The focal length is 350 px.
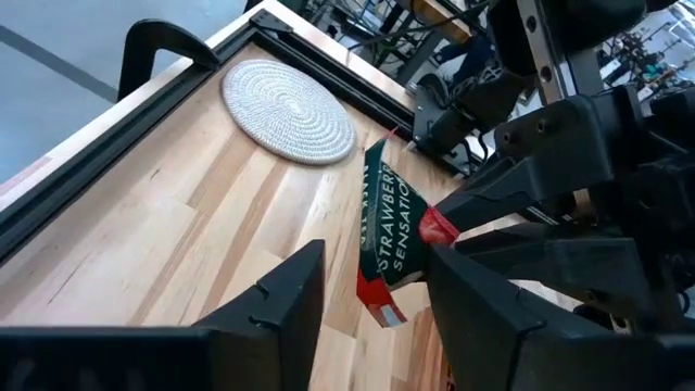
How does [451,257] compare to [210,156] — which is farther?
[210,156]

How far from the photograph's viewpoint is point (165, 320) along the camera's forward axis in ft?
0.88

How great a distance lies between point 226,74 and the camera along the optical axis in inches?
18.32

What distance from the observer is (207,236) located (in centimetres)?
32.8

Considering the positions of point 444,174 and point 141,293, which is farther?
point 444,174

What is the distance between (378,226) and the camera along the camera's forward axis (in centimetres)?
9.8

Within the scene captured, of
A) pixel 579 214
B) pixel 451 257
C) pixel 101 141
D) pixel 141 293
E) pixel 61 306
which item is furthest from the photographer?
pixel 101 141

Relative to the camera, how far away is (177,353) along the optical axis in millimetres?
34

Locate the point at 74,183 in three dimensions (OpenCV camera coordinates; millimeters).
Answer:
(-224, -13, 283)

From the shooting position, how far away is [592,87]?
0.445 ft

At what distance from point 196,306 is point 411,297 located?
0.24 meters

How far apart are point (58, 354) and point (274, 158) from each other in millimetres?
410

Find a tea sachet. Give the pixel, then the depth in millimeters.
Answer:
(388, 230), 100 millimeters

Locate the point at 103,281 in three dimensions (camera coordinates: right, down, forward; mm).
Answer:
(-185, 63, 262)

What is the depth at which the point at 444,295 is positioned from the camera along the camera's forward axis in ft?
0.29

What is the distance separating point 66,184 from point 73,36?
1.68 metres

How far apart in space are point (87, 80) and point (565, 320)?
178.5 centimetres

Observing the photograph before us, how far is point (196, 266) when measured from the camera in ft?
1.00
